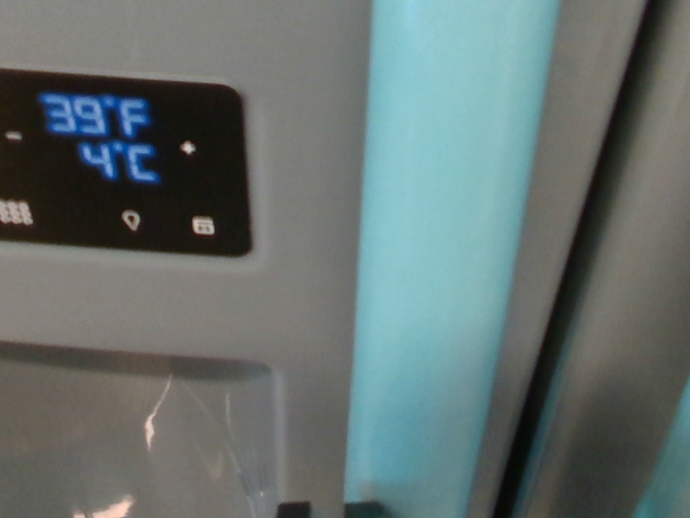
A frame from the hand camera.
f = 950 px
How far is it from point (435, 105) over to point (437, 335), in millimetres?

Approximately 35mm.

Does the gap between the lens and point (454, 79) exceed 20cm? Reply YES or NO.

NO.

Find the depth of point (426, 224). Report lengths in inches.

Approximately 5.0in.

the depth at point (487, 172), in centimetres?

Approximately 12.3cm.

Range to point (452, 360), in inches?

Approximately 5.4in.

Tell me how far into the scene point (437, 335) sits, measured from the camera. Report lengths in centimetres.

Approximately 13.6cm.

